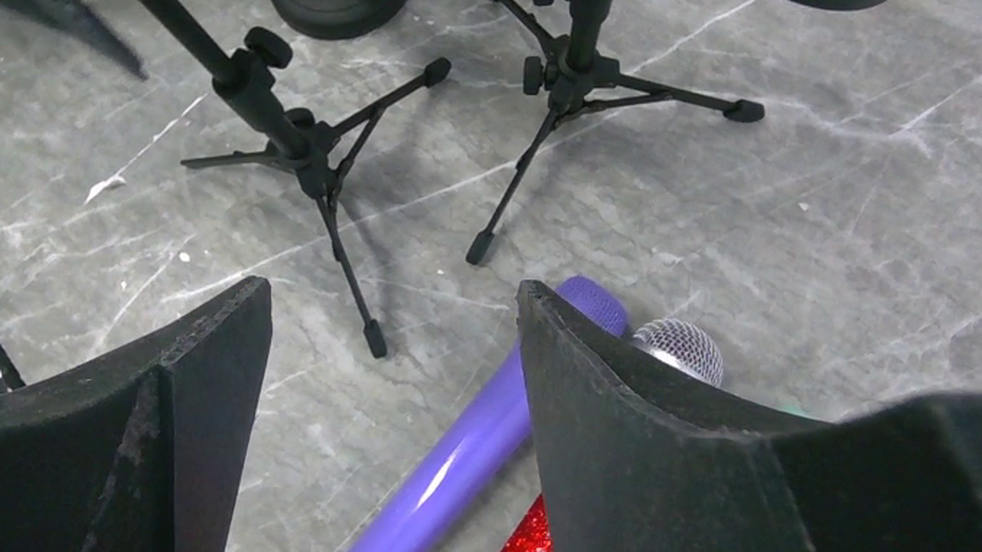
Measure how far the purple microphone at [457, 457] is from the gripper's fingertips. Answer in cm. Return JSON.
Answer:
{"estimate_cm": 21.3}
